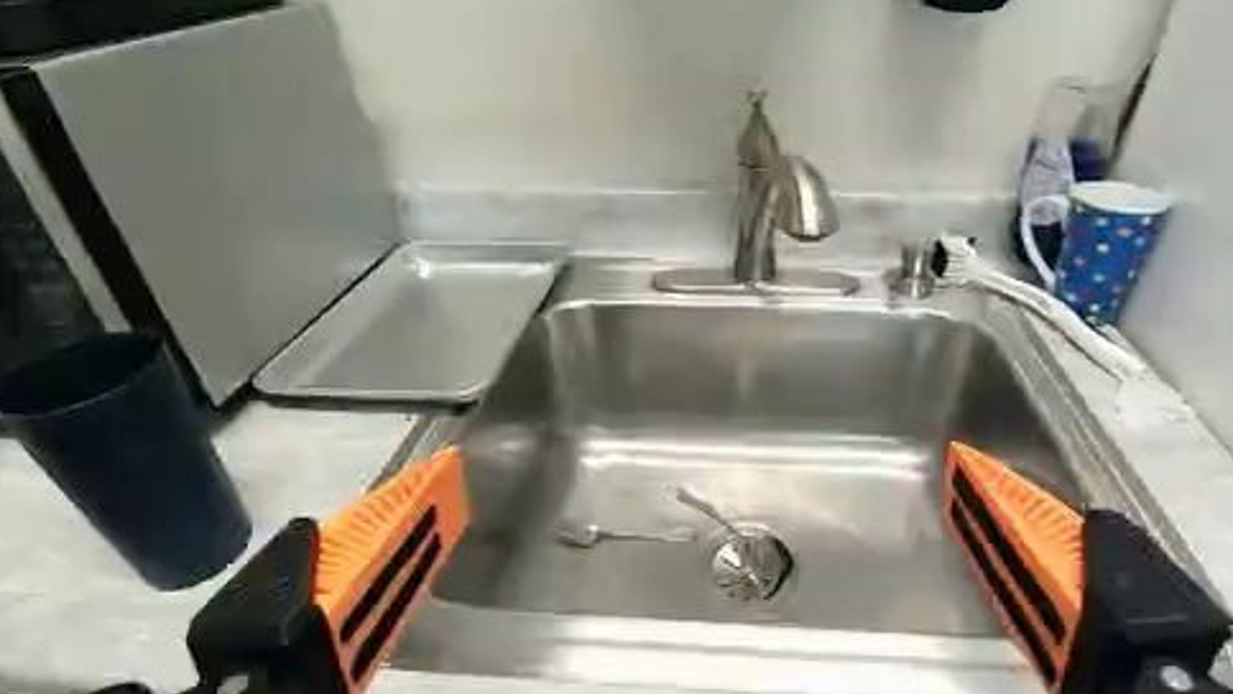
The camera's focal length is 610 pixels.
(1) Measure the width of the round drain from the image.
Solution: about 8.1 centimetres
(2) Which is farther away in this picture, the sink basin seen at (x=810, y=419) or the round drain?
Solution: the sink basin
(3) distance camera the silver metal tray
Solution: about 69.5 centimetres
